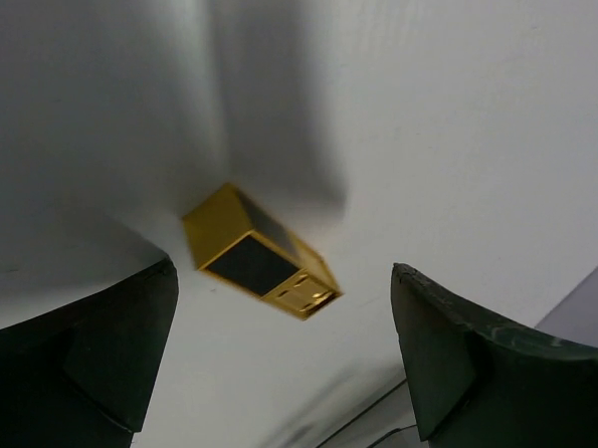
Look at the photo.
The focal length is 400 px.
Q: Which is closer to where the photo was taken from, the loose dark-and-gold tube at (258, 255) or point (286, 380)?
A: Between the loose dark-and-gold tube at (258, 255) and point (286, 380), the lens is nearest to the loose dark-and-gold tube at (258, 255).
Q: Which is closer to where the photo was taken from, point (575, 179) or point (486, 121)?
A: Between point (575, 179) and point (486, 121), the lens is nearest to point (486, 121).
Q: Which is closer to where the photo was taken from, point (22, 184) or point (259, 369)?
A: Between point (22, 184) and point (259, 369), the lens is nearest to point (22, 184).
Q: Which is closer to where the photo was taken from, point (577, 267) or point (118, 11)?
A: Between point (577, 267) and point (118, 11), the lens is nearest to point (118, 11).
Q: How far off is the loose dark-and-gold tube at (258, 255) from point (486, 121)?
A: The vector from point (486, 121) to the loose dark-and-gold tube at (258, 255) has a length of 11.1 cm.
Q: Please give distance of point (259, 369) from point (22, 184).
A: The actual distance between point (259, 369) and point (22, 184) is close to 19.1 cm.
